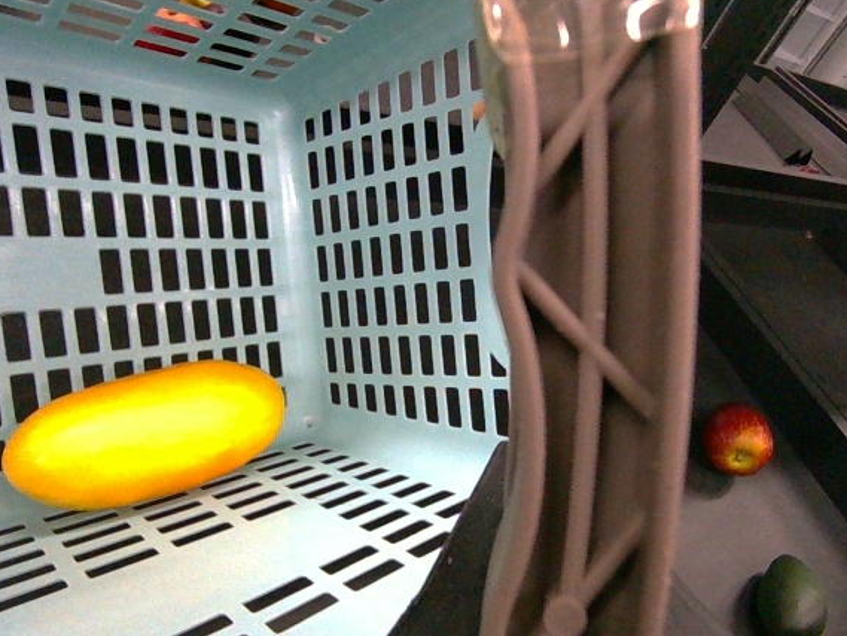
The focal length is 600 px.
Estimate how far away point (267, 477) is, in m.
0.290
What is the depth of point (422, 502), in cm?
26.9
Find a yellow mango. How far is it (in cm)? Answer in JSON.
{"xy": [148, 435], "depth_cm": 25.0}
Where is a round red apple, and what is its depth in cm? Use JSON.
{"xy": [739, 441], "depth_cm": 69.4}
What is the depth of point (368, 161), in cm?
31.0
